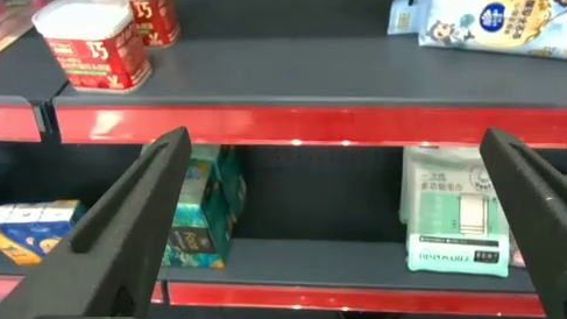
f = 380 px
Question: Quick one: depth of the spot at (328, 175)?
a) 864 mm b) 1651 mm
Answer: a) 864 mm

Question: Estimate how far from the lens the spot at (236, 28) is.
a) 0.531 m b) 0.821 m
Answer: a) 0.531 m

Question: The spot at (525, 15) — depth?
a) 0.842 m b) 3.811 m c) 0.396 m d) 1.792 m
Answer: c) 0.396 m

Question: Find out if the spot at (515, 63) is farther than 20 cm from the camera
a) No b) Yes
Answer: b) Yes

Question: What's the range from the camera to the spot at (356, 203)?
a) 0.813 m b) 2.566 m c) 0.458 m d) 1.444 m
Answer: a) 0.813 m

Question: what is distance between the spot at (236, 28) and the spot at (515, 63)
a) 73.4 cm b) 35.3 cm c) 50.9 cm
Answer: b) 35.3 cm

